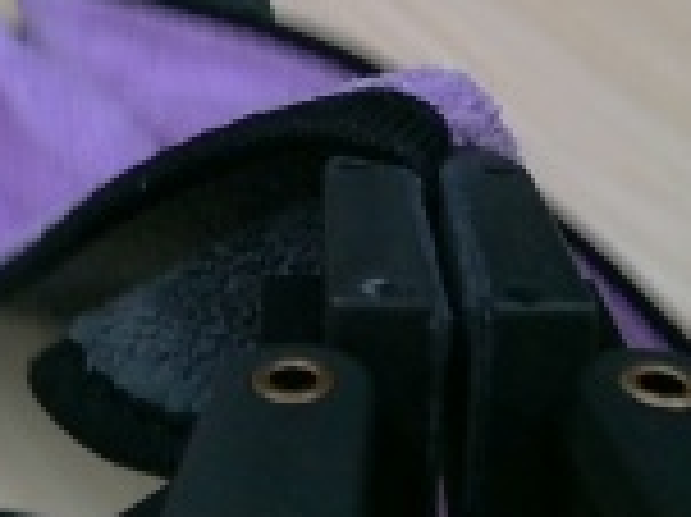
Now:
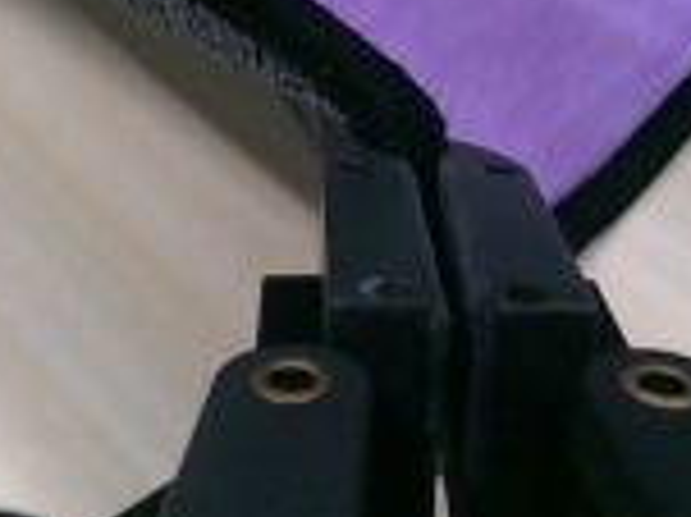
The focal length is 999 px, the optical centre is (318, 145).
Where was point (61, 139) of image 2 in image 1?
out of view
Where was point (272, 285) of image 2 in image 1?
on the gripper
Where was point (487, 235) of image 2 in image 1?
on the gripper
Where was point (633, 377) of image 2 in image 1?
on the gripper
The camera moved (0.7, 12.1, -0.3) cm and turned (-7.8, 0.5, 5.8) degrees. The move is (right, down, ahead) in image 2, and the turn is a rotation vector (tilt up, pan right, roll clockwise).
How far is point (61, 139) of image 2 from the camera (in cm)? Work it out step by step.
In image 1: out of view, so can't triangulate
Depth by eye ~ 19.9 cm
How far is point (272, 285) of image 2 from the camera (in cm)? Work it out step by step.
In image 1: it moves with the camera, so can't triangulate
Depth by eye ~ 9.1 cm
